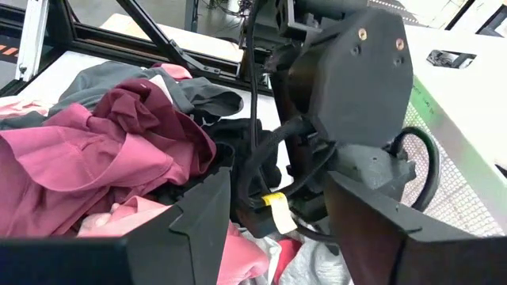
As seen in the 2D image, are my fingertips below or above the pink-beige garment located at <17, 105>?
below
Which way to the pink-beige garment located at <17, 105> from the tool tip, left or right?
left
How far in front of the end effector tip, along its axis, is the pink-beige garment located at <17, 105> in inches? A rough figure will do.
8 inches
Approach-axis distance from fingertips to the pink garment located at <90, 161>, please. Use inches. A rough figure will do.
5 inches
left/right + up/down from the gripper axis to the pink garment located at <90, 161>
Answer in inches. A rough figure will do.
6 inches to the left / 2 inches down
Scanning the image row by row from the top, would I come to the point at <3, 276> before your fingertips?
no
